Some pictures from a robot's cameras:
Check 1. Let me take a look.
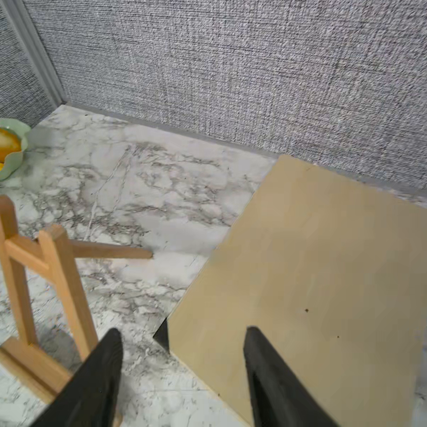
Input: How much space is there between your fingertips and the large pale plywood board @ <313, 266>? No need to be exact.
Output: 383 millimeters
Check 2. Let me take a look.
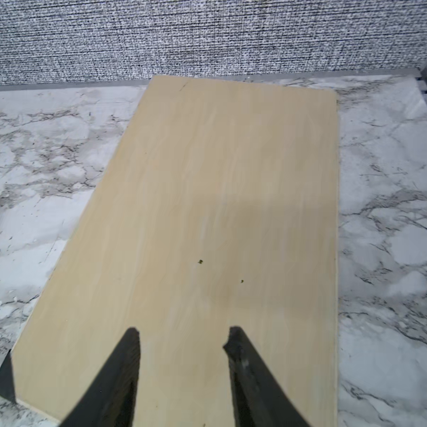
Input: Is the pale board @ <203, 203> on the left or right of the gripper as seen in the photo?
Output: right
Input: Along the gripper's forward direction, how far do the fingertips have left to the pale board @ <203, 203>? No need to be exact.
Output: 210 millimeters
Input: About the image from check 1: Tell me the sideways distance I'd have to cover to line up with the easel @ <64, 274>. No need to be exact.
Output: left by 98 millimeters
